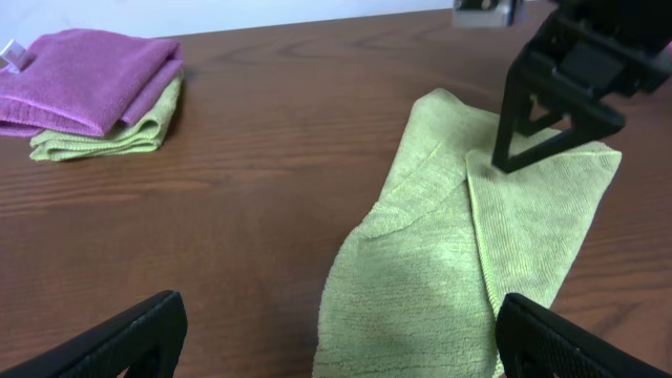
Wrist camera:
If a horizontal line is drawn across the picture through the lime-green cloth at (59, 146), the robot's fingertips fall below it.
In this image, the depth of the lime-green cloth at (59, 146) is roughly 12 inches.
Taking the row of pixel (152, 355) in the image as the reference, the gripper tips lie above it.
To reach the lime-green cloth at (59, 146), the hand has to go left.
